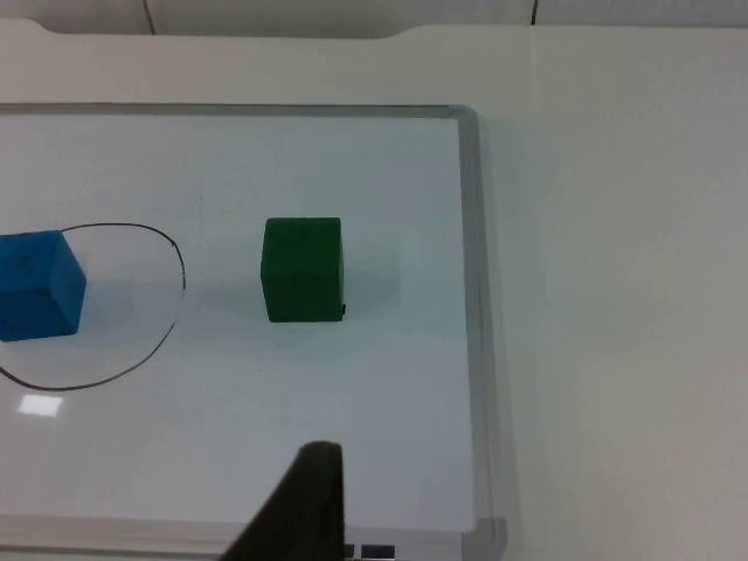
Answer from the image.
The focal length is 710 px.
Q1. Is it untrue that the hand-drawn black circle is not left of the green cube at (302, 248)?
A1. Yes

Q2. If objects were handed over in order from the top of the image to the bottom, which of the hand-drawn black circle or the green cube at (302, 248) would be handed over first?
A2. The green cube

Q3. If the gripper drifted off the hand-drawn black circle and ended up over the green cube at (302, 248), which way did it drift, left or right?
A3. Right

